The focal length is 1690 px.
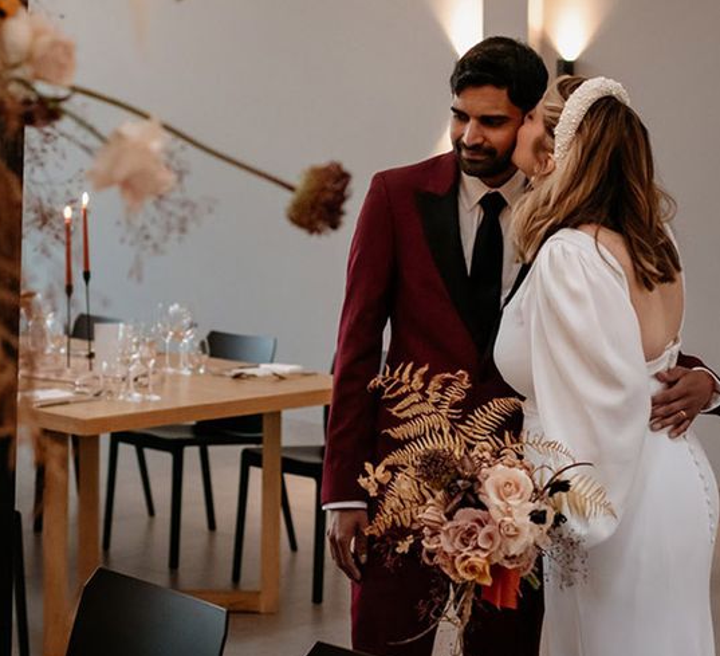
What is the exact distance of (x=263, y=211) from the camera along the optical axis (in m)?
11.2

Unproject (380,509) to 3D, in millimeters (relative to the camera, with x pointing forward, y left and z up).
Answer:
(3811, -45, -409)

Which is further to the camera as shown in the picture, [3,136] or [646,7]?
[646,7]

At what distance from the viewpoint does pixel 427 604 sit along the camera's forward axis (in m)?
3.89

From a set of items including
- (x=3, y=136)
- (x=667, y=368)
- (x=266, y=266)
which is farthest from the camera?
(x=266, y=266)

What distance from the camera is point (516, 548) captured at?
3113 millimetres

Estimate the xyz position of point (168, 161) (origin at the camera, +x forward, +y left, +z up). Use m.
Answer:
(1.53, 0.17, 0.15)

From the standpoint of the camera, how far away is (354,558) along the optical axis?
12.9 ft

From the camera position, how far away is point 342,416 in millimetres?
3946

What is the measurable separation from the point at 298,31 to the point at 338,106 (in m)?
0.61

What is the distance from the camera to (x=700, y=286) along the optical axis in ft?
28.3

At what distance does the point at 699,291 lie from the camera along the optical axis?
28.4 feet

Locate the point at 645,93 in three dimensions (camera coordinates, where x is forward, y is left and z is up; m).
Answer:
(8.76, -1.48, 1.21)

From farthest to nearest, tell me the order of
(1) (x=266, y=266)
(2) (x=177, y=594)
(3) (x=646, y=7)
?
(1) (x=266, y=266) > (3) (x=646, y=7) > (2) (x=177, y=594)

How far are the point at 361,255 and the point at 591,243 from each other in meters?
0.69

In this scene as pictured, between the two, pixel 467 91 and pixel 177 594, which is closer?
pixel 177 594

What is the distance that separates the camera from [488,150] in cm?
389

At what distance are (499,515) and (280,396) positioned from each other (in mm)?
3453

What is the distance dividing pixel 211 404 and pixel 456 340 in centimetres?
252

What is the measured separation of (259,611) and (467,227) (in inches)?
122

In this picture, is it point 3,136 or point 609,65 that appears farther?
point 609,65

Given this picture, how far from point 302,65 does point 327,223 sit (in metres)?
9.40

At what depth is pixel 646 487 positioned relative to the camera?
354 centimetres
